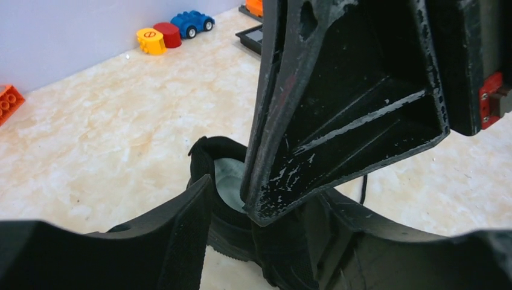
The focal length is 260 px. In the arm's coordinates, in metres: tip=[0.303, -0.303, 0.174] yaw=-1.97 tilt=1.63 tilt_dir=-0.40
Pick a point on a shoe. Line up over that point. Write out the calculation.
Shoe: pixel (272, 244)
Going straight down, the gripper lands at: (260, 179)
Error right in the image ≈ 0.009 m
Error up in the image ≈ -0.008 m
Image right, in the arm's axes = (cos(yaw), sin(yaw)) = (cos(-1.97), sin(-1.97)) = (-0.389, -0.921)
Image up, in the arm's axes = (-sin(yaw), cos(yaw)) = (0.921, -0.389)
Move = error right · image right + error up · image up = 0.009 · (-0.389, -0.921) + (-0.008) · (0.921, -0.389) = (-0.011, -0.005) m
Target = tip + move = (0.303, -0.303) + (-0.011, -0.005) = (0.292, -0.308) m
Length of the move = √((-0.011)² + (-0.005)²) = 0.012 m
Lined up already (within 0.02 m)? 0.012 < 0.02, so yes
